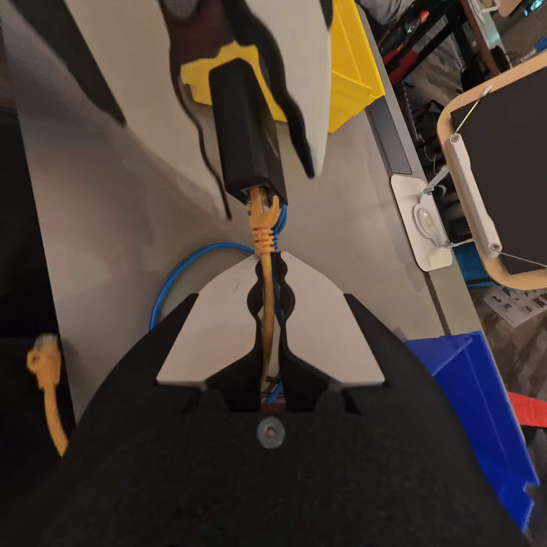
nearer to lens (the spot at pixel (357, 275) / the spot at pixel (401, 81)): the spot at pixel (357, 275)
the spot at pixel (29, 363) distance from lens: 16 centimetres
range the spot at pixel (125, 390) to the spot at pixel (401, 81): 328 centimetres
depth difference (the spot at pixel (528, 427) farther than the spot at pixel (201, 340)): 191 centimetres
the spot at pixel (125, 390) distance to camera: 6 centimetres
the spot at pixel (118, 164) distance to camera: 24 centimetres
